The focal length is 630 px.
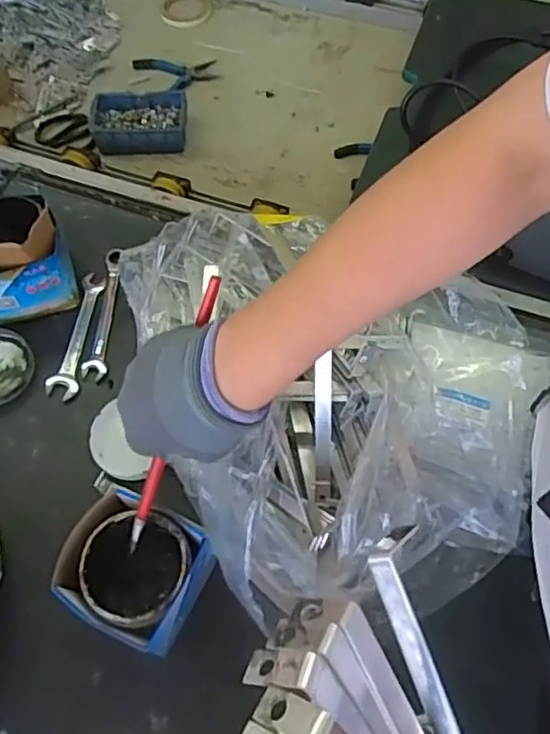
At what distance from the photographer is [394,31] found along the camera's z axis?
1082mm

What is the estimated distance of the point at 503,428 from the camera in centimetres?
64.8

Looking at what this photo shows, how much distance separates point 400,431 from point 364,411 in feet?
0.138

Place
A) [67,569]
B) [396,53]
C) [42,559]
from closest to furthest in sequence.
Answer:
[67,569]
[42,559]
[396,53]

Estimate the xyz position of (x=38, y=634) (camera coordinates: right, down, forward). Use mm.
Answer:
(-210, 235, 606)

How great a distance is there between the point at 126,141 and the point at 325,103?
332mm

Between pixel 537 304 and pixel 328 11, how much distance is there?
2.322 ft

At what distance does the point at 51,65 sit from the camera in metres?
1.038

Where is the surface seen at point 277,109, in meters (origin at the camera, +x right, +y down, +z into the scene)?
(0.003, -0.427, 1.004)

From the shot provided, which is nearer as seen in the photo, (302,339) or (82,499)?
(302,339)

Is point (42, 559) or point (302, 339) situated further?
point (42, 559)

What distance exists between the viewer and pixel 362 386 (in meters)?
0.618

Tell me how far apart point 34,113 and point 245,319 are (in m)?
0.797

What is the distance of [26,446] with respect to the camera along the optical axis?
0.678 meters

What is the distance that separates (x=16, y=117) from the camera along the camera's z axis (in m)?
0.994

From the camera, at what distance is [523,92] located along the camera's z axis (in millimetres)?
337

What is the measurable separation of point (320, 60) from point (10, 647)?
946mm

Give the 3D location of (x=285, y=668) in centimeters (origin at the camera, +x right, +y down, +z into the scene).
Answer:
(0.5, 12.9, 29.5)

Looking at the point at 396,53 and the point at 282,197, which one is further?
the point at 396,53

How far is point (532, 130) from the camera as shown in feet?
1.095

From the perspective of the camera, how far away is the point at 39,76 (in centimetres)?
102.5

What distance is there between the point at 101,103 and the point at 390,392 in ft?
2.165

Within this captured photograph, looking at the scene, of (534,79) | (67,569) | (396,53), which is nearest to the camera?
(534,79)
